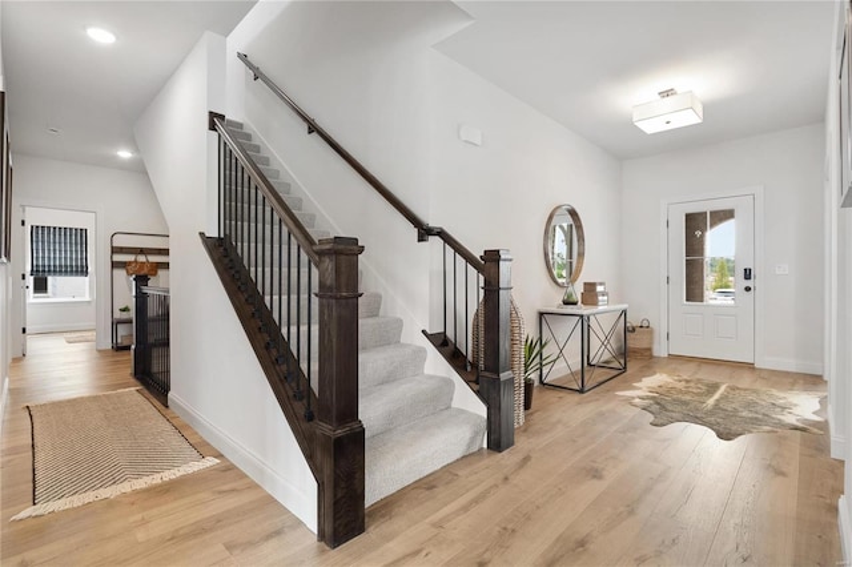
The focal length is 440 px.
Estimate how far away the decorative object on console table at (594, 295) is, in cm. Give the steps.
Edge pixels: (581, 294), (608, 294)
Actual span ~ 27.0 cm
Apparent span = 608 - 581 = 27 px
Distance from the camera = focal length * actual span / apparent span = 440 * 27.0 / 27 = 440.0 cm
